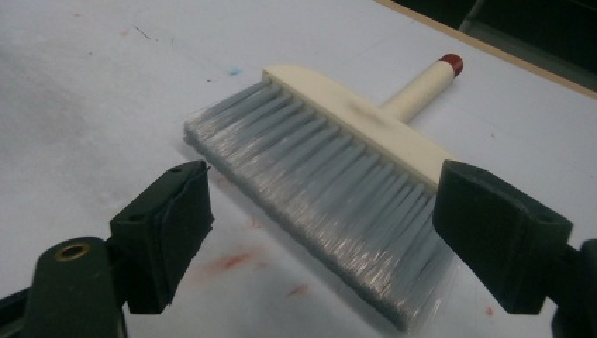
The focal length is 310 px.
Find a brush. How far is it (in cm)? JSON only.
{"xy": [321, 154], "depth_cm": 16.9}
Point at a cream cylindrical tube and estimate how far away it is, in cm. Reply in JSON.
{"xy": [413, 97], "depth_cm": 22.2}
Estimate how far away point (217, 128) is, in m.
0.167
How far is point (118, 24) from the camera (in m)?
0.246
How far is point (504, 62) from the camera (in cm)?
34.5
